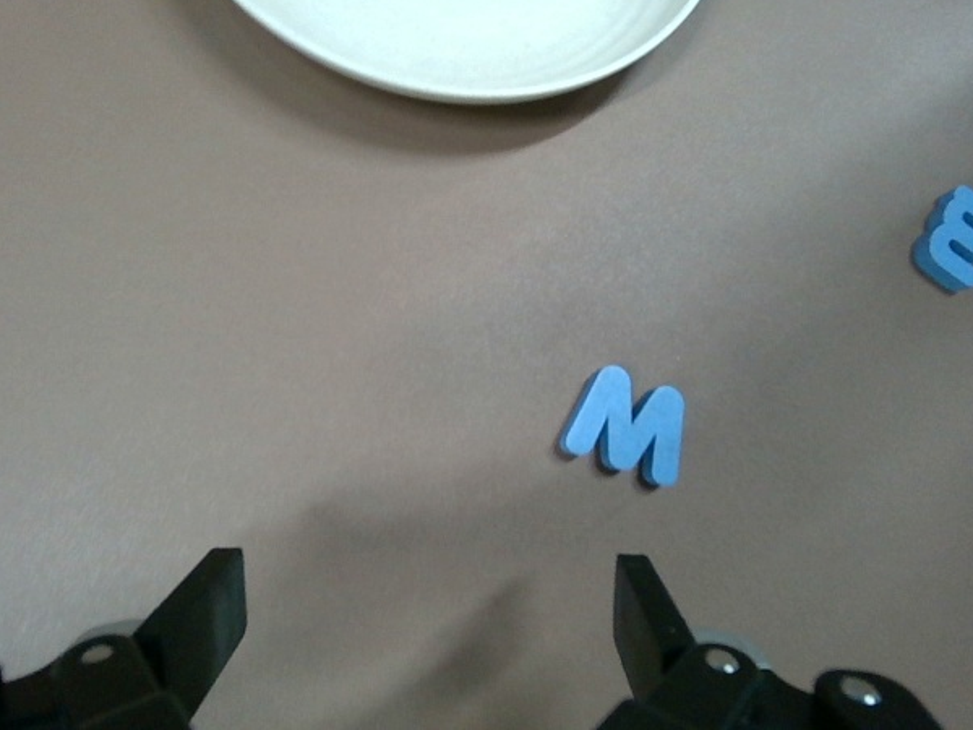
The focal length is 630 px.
If the gripper moved sideways into the blue foam letter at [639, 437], which side of the gripper, left or right, would trail behind the contact, as the camera sees it?
Options: right | left
-> left
In the unaltered camera image, is the blue foam letter to the left or right of the gripper?
Options: left | right
-> right
